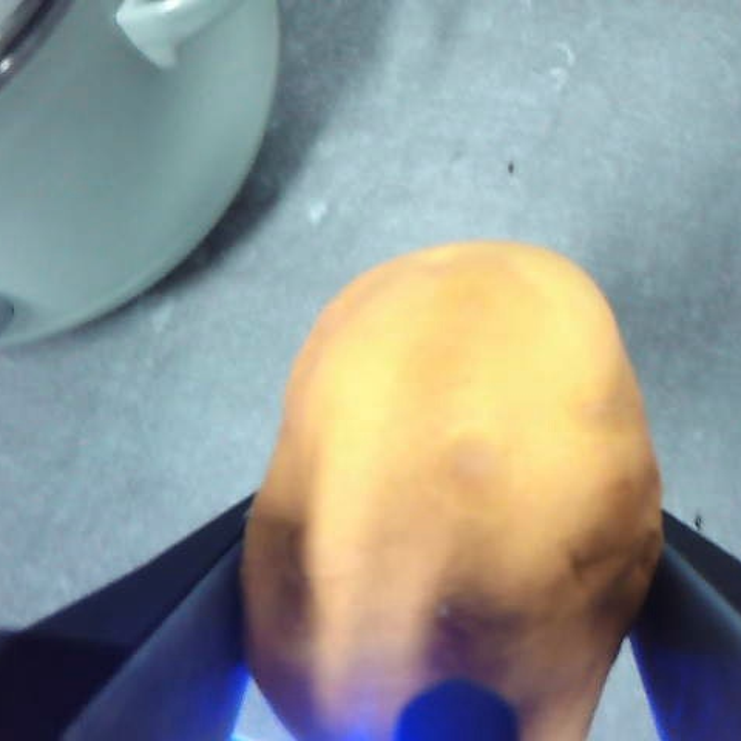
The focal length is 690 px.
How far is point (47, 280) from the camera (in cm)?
24.2
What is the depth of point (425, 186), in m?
0.307
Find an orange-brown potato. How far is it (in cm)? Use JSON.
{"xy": [456, 517], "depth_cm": 7.9}
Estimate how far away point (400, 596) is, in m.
0.079
